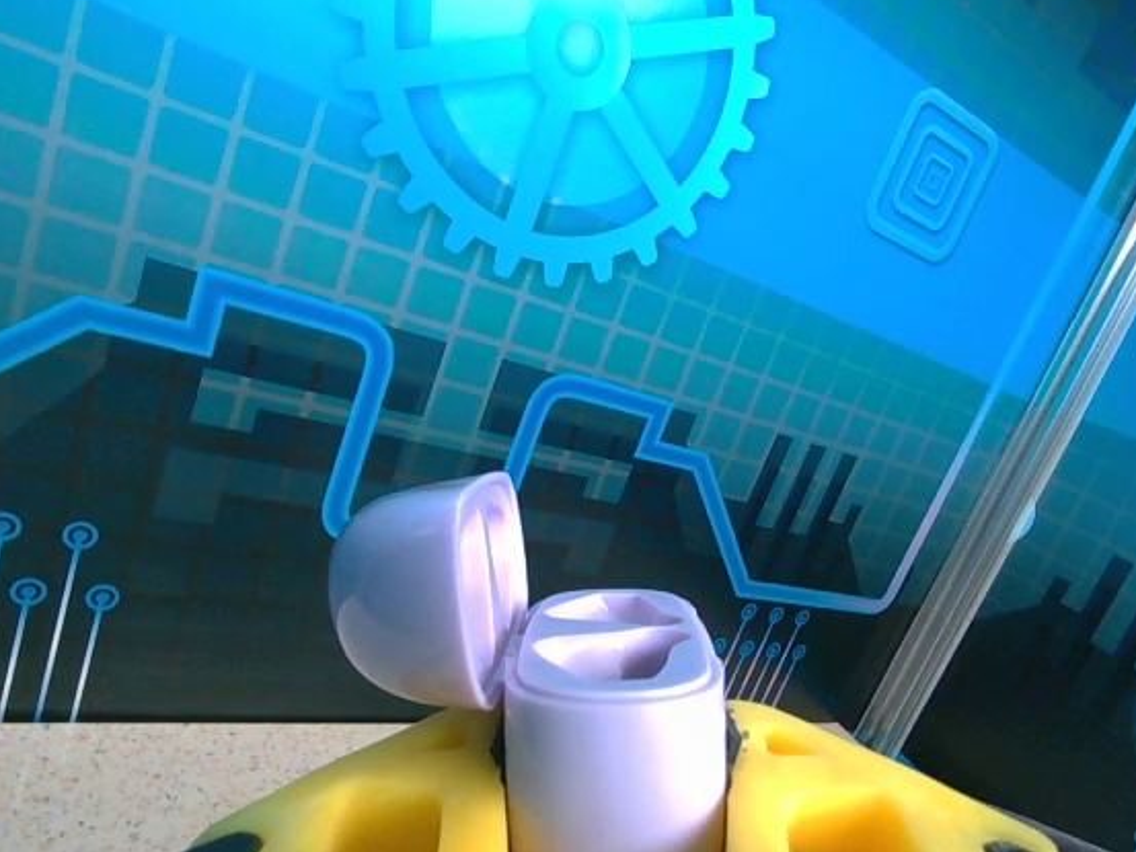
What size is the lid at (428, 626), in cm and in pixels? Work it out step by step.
Real size ≈ 1.9 cm
Opposite edges: (428, 487), (428, 703)
Size in pixels = 703 - 487 = 216 px
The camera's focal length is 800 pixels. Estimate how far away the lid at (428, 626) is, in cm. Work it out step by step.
Depth = focal length × real size / size in pixels = 800 × 1.9 / 216 = 7.0 cm
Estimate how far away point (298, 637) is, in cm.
54.7
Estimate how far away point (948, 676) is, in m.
0.872
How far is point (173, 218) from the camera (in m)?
0.423
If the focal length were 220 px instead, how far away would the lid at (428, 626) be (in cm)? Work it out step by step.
Depth = focal length × real size / size in pixels = 220 × 1.9 / 216 = 1.9 cm
